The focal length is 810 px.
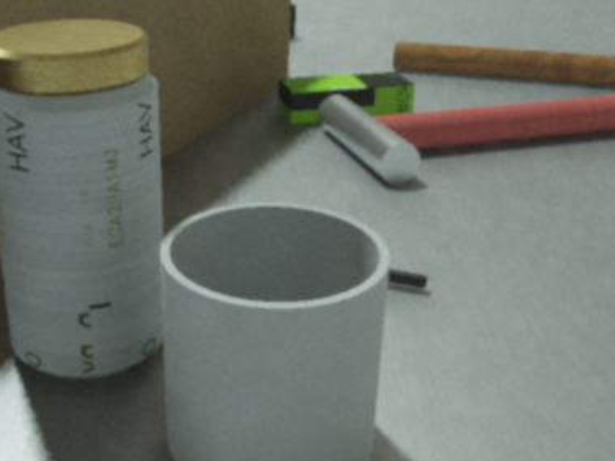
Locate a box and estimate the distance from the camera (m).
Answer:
[352, 87], 0.630 m

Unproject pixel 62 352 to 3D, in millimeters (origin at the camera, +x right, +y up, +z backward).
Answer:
(-96, -48, -313)

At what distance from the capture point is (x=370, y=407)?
0.28 m

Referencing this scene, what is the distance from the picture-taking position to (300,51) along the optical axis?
2.756ft

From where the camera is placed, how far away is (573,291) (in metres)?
0.41

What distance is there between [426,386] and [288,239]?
0.08 meters

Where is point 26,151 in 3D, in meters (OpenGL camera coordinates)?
(-0.099, 0.028, -0.277)

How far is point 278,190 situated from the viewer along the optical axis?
51.1cm

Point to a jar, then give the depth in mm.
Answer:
[76,192], 284 mm

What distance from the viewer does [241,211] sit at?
0.30 metres

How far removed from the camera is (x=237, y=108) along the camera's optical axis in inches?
25.73

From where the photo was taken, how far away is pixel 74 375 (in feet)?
1.04

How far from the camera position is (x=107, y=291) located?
1.003 feet

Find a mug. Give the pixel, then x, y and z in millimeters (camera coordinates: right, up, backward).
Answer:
[272,365], at (-11, -41, -248)
